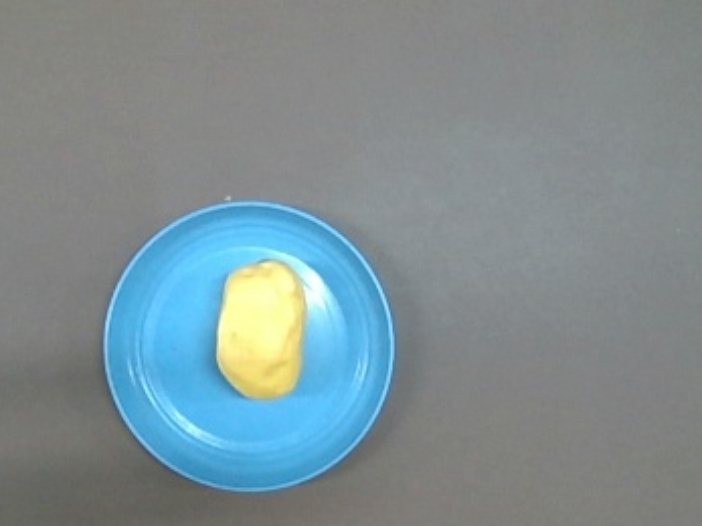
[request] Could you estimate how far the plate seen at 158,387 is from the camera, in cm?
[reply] approx. 53.7 cm
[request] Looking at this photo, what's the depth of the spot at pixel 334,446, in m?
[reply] approx. 0.533 m
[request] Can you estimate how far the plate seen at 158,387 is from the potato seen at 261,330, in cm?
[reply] approx. 9.8 cm
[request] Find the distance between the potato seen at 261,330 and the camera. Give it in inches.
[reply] approx. 19.6 in
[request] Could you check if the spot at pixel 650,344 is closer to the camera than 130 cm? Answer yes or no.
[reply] yes
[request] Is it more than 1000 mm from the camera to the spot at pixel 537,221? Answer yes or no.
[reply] no
